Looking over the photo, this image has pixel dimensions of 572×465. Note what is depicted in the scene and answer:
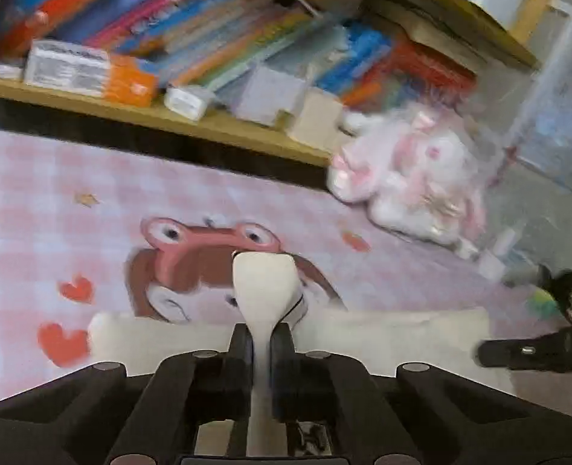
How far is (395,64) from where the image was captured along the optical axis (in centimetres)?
61.3

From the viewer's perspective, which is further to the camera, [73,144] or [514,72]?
[514,72]

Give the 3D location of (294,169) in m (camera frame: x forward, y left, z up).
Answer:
(0.592, -0.011, 0.083)

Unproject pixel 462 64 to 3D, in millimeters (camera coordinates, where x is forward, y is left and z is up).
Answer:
(653, -287, 268)

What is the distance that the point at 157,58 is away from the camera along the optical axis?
48.4cm

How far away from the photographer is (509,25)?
55.2cm

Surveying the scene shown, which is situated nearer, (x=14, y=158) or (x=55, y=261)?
(x=55, y=261)

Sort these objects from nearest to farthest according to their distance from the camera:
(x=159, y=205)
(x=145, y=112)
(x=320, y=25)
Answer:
(x=159, y=205) → (x=145, y=112) → (x=320, y=25)

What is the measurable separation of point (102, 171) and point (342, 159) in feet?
1.043

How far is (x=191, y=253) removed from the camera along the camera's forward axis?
1.114ft

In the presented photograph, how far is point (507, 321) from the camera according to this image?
0.503 m

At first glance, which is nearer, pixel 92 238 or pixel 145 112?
pixel 92 238

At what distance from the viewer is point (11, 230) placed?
0.267 metres

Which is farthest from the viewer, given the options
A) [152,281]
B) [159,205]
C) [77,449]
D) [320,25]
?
[320,25]

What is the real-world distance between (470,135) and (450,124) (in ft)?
0.119

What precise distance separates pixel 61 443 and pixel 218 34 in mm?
516

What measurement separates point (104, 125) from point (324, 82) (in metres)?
0.297

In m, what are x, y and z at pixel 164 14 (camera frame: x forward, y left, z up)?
(0.455, 0.135, 0.246)

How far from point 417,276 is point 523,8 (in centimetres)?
45.5

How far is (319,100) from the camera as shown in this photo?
576mm

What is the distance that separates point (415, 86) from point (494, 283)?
0.315 meters

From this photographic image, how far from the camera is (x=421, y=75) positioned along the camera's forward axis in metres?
0.642

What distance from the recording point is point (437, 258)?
1.811 ft
